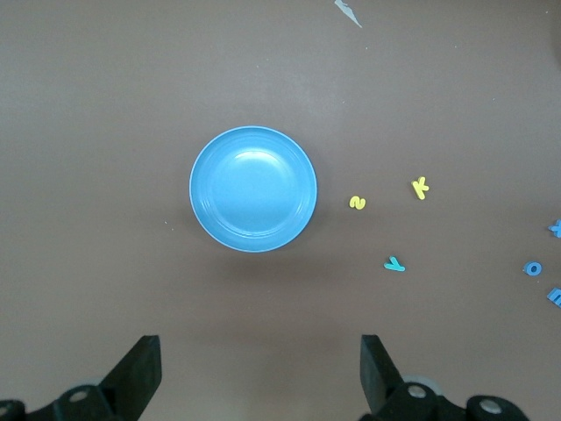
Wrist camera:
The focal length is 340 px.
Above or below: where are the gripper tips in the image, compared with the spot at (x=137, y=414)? Above.
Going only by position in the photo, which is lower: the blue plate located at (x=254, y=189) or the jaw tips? The jaw tips.
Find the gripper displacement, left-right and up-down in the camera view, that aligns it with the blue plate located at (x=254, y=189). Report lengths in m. Left 0.036m, then up 0.068m.
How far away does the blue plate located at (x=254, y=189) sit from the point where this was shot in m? 0.547m.
